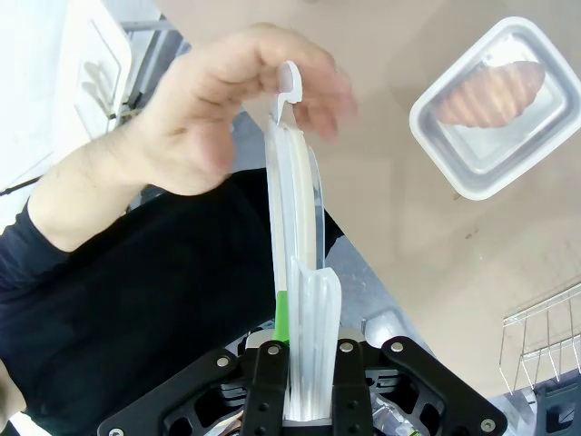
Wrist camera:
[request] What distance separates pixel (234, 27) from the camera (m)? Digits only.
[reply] 0.491
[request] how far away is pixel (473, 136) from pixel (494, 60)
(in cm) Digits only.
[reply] 10.4
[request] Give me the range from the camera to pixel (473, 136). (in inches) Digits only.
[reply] 13.9
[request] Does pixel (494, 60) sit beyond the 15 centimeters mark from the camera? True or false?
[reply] true
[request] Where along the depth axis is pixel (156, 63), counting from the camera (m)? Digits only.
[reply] 1.977
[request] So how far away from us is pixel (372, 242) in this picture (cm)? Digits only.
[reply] 50.3
